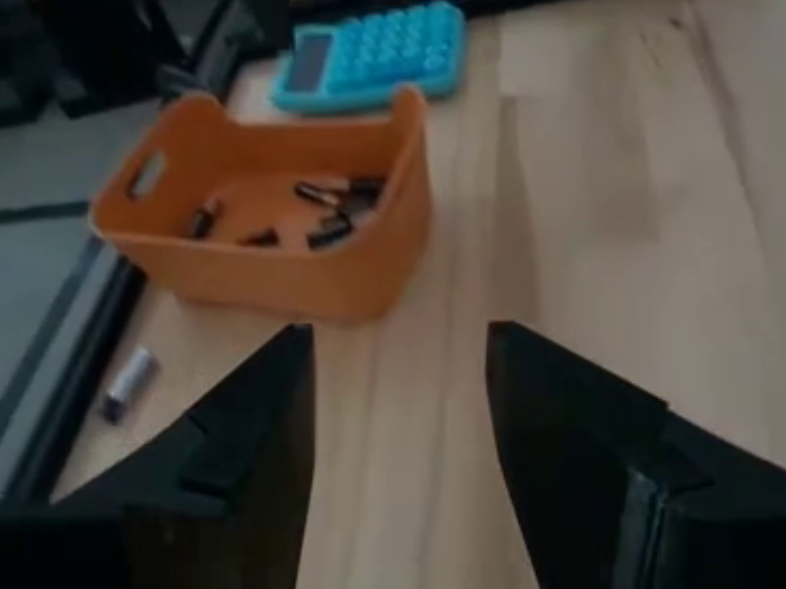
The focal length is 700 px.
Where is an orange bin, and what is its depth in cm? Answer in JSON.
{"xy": [234, 165], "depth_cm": 52.6}
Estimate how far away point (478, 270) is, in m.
0.409
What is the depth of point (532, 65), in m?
0.525
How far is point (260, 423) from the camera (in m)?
0.072
